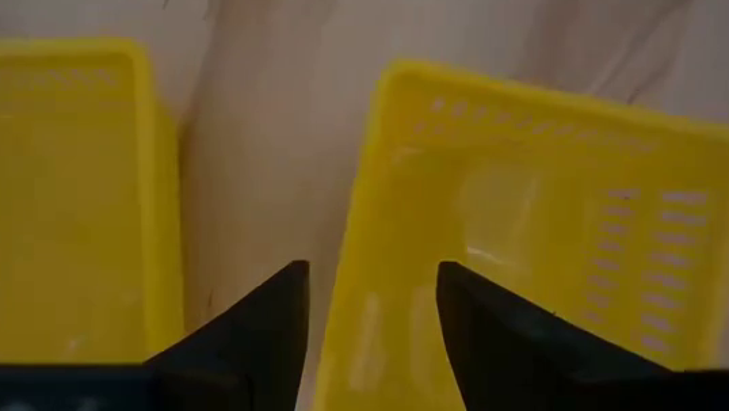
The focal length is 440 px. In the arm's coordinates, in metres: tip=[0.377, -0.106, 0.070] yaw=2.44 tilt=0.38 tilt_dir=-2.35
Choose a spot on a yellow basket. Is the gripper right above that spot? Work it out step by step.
Yellow basket: at (583, 196)
Where the gripper would land: (361, 262)
Error right in the image: about 0.088 m
Error up in the image: about 0.026 m
Image right, in the arm's axes = (cos(yaw), sin(yaw)) = (cos(2.44), sin(2.44)) = (-0.764, 0.645)
Image up, in the arm's axes = (-sin(yaw), cos(yaw)) = (-0.645, -0.764)
Move = error right * image right + error up * image up = 0.088 * (-0.764, 0.645) + 0.026 * (-0.645, -0.764) = (-0.084, 0.037) m
New position = tip + move = (0.377, -0.106) + (-0.084, 0.037) = (0.293, -0.069) m
Length of the move = sqrt((-0.084)^2 + 0.037^2) = 0.092 m
Lined up (within 0.02 m)? 0.092 >= 0.02, so no
